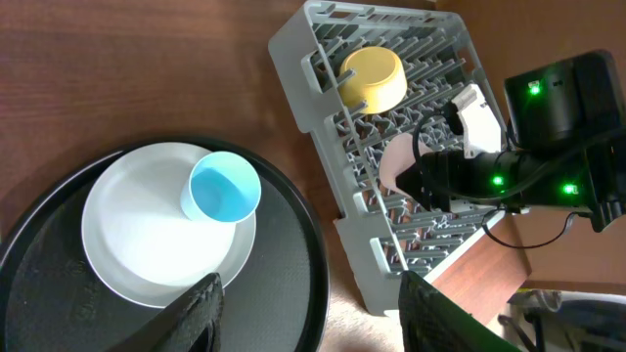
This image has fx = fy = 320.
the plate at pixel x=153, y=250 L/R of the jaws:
left
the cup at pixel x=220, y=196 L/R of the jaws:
left
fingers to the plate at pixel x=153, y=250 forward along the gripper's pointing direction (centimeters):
21.2
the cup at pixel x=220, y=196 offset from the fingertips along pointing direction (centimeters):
27.8
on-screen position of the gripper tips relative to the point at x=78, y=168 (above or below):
below
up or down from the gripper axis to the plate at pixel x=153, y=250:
down
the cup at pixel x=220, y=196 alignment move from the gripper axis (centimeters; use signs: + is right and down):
(-11.8, 12.6)
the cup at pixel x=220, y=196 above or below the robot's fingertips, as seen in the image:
above
